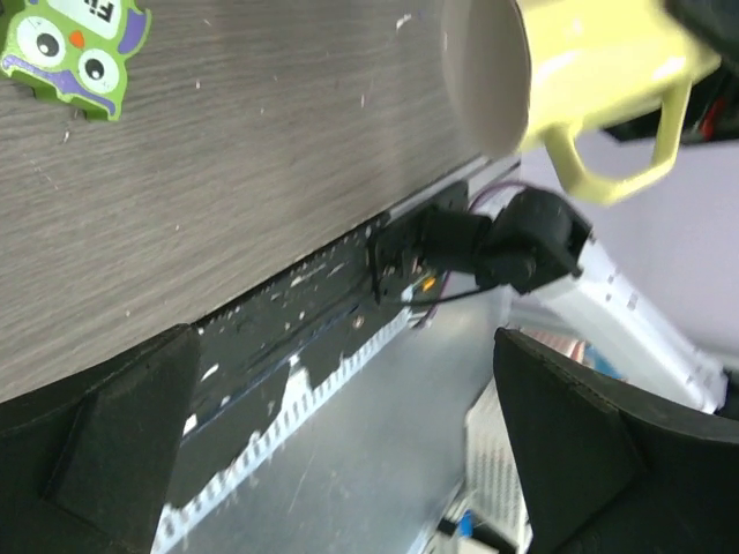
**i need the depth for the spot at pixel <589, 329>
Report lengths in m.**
around 0.455 m

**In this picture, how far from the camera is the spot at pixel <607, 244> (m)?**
around 0.728 m

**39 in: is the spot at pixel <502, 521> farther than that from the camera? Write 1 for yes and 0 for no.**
0

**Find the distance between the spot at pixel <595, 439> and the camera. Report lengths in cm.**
around 8.9 cm

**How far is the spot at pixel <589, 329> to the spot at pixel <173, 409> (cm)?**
around 41.1 cm

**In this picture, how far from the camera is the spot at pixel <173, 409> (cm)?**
around 12.8 cm

